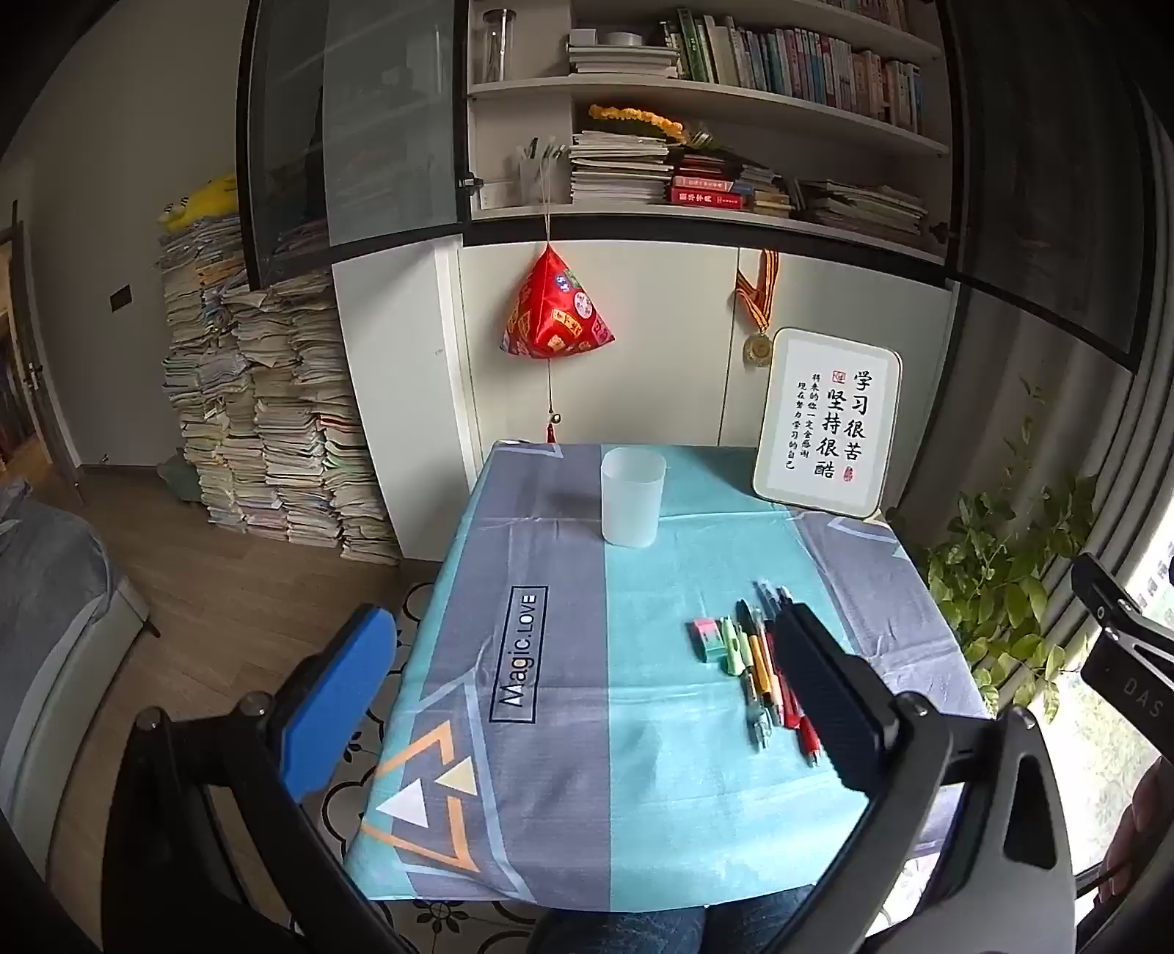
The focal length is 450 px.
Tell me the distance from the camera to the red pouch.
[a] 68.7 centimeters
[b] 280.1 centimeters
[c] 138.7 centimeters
a

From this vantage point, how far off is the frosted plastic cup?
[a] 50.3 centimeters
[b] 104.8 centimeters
a

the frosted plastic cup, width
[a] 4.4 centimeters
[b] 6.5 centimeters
b

